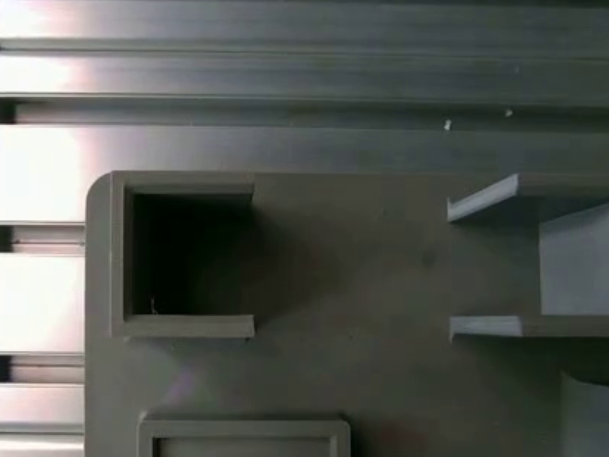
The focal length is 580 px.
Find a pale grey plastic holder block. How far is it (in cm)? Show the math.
Location: (596, 225)
Edge pixels: (551, 176), (554, 336)
Apparent span = √((554 − 551)² + (336 − 176)²) = 160 px
True span ≈ 3.7 cm
Distance from the camera = focal length × true span / apparent span = 580 × 3.7 / 160 = 13.4 cm
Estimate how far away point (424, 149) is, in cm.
17.9
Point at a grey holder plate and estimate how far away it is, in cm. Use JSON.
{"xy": [352, 272], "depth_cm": 17.2}
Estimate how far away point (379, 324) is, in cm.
17.1
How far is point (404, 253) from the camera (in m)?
0.172
